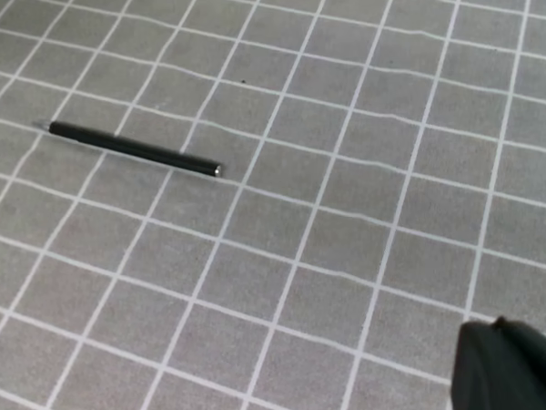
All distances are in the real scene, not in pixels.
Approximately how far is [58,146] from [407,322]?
24.5 centimetres

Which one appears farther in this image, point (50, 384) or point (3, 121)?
point (3, 121)

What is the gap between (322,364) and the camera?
29.5 centimetres

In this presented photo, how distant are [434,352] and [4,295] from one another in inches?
9.43

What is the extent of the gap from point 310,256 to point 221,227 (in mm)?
58

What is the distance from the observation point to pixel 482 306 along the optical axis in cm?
31.1

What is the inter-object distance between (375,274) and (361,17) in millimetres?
215

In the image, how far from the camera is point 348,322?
0.31 metres

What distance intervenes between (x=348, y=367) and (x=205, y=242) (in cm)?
11.0

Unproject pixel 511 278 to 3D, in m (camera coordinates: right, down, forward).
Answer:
(0.137, 0.042, 0.320)

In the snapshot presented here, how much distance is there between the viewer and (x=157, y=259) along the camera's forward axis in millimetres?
325

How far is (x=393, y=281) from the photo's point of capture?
1.049 feet

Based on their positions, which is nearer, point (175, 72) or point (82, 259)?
point (82, 259)

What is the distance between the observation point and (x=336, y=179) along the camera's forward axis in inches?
14.08

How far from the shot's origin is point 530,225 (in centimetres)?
33.8

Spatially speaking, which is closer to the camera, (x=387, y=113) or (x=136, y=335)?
(x=136, y=335)

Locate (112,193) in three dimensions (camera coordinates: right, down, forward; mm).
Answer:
(-101, -7, 349)

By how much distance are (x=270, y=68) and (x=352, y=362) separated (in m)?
0.22

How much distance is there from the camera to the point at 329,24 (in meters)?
0.43

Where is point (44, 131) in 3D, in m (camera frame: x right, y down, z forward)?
(-0.152, -0.049, 0.371)

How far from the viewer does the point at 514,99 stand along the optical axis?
38.9 centimetres
